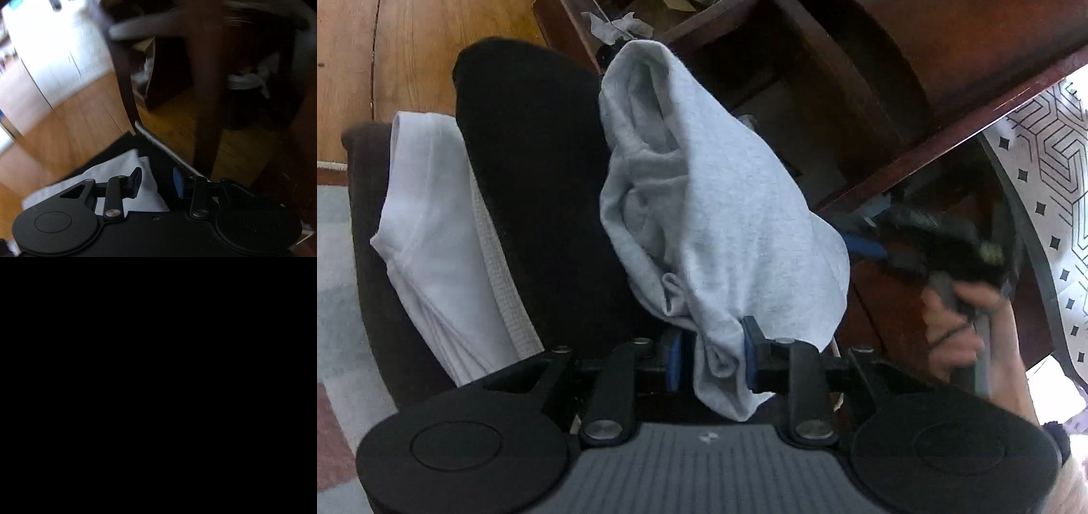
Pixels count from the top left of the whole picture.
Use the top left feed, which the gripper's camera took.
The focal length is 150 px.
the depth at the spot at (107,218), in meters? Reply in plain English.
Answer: The depth of the spot at (107,218) is 0.051 m.
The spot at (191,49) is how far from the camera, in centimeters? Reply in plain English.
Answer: The camera sees the spot at (191,49) at a depth of 13.7 cm.
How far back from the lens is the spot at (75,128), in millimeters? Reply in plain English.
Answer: The camera is separated from the spot at (75,128) by 768 mm.
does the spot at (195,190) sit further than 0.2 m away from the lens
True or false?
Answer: False
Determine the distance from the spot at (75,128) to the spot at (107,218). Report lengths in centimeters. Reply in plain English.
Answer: Measured in 3D, the distance from the spot at (75,128) to the spot at (107,218) is 84.9 cm.
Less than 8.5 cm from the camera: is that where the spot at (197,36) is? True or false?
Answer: False
